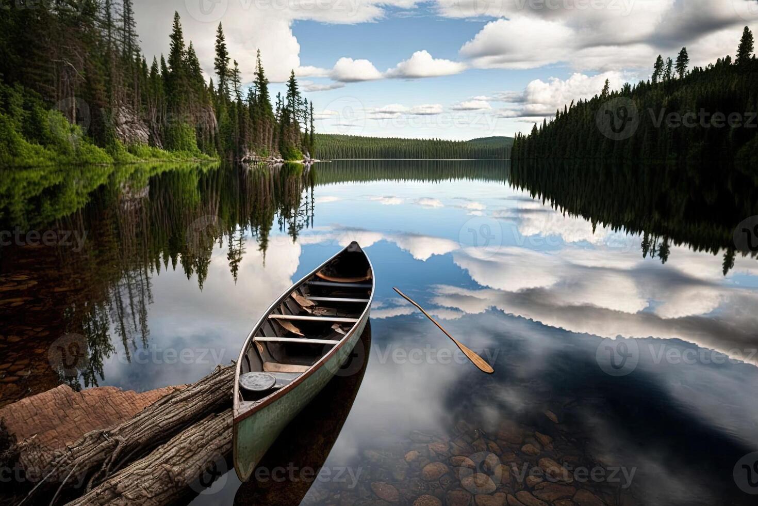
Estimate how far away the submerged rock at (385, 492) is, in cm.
534.4
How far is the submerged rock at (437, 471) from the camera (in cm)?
563.3
